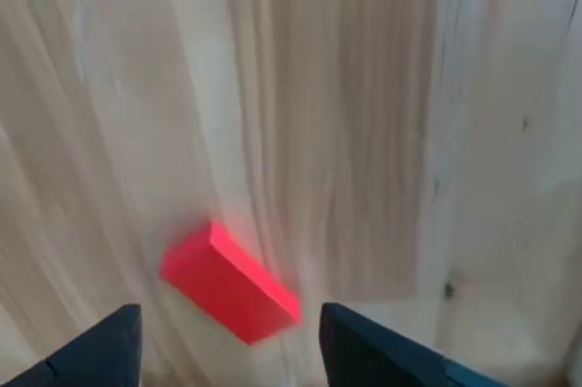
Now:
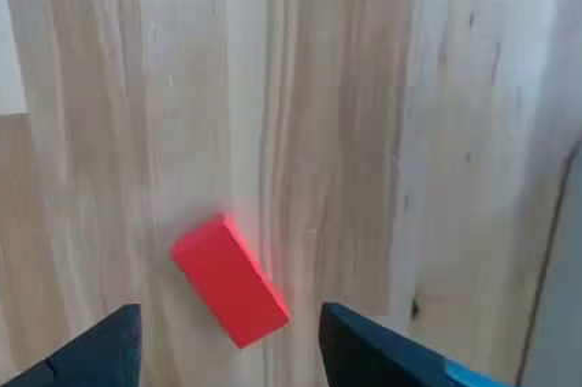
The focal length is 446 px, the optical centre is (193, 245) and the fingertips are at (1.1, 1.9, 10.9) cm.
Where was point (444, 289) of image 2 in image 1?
[486, 269]
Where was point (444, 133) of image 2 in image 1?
[489, 98]
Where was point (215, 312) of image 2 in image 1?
[215, 316]
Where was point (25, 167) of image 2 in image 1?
out of view
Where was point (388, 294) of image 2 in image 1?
[414, 279]
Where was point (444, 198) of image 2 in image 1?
[487, 176]
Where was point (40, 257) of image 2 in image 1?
[32, 276]
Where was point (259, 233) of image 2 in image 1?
[257, 231]
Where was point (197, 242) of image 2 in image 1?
[186, 254]
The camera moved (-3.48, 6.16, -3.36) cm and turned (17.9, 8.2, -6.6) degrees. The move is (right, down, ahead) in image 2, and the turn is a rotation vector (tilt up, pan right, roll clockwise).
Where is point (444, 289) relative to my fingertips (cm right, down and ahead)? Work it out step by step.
Match in image 1: (486, 269)
Lens distortion: small
Without the rotation = (486, 269) rotated by (-17.9, -8.2, 6.6) degrees = (407, 439)
Shift in y = 439 - 289 = 150 px
Pixels from centre = 439 - 245 = 194 px
Depth = (focal length * move down - pixels from centre * move ahead) / shift = (446 * 6.16 - 194 * (-3.36)) / 150 = (2747.36 - (-651.84)) / 150 = 3399.2 / 150 = 22.7 cm
Right of the camera = (x - centre x) * depth / focal length = (444 - 193) * 22.7 / 446 = 12.8 cm
Down from the camera = (y - centre y) * depth / focal length = (289 - 245) * 22.7 / 446 = 2.2 cm
From the fingertips = (right, down, depth) - fingertips = (12.8, 2.2, 22.7) - (1.1, 1.9, 10.9) = (11.7, 0.3, 11.8) cm
If I closed now, would that point be between the fingertips? no
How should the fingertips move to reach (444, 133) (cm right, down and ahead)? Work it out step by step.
Match in image 1: (489, 98)
Lens distortion: small
Without the rotation = (489, 98) rotated by (-17.9, -8.2, 6.6) degrees = (401, 275)
Shift in y = 275 - 133 = 142 px
Pixels from centre = 275 - 245 = 30 px
Depth = (focal length * move down - pixels from centre * move ahead) / shift = (446 * 6.16 - 30 * (-3.36)) / 142 = (2747.36 - (-100.8)) / 142 = 2848.16 / 142 = 20.1 cm
Right of the camera = (x - centre x) * depth / focal length = (444 - 193) * 20.1 / 446 = 11.3 cm
Down from the camera = (y - centre y) * depth / focal length = (133 - 245) * 20.1 / 446 = -5.0 cm
From the fingertips = (right, down, depth) - fingertips = (11.3, -5.0, 20.1) - (1.1, 1.9, 10.9) = (10.2, -6.9, 9.2) cm
If I closed now, would that point be between the fingertips? no
